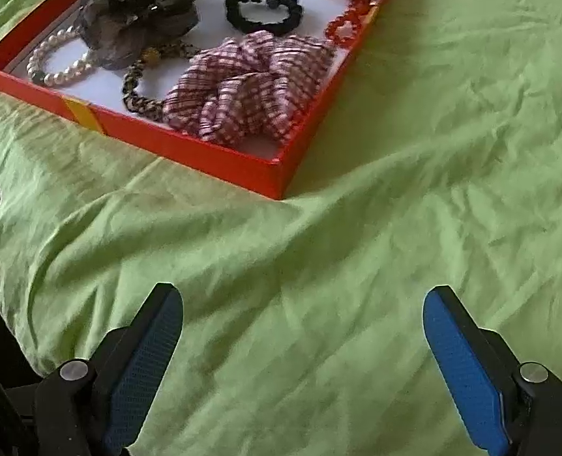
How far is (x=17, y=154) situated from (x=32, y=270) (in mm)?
77

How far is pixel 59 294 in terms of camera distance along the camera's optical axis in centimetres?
17.5

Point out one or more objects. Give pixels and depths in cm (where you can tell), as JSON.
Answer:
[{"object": "pearl bracelet", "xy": [59, 66]}, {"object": "black hair tie", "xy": [263, 12]}, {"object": "green bedsheet", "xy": [505, 124], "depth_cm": 21.8}, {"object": "red tray", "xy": [205, 151], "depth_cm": 18.4}, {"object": "plaid scrunchie", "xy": [251, 89], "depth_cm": 19.0}]

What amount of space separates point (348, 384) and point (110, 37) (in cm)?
24.0

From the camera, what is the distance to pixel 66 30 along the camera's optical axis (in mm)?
265

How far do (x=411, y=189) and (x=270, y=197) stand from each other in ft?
0.234

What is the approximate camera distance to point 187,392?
16.1 cm

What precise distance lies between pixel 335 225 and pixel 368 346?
5.6cm

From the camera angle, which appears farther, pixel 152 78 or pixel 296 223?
pixel 152 78

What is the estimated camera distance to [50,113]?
0.748ft

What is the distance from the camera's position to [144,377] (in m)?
0.086

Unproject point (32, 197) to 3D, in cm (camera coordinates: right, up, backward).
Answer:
(-13.4, 1.3, -18.7)

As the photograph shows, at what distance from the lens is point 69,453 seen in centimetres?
5.4

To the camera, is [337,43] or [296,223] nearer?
[296,223]

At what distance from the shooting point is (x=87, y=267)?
0.581ft

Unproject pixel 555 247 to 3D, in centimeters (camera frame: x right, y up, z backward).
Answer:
(14.1, -1.4, -17.3)

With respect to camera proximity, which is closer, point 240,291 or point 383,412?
point 383,412

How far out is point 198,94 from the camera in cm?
19.0
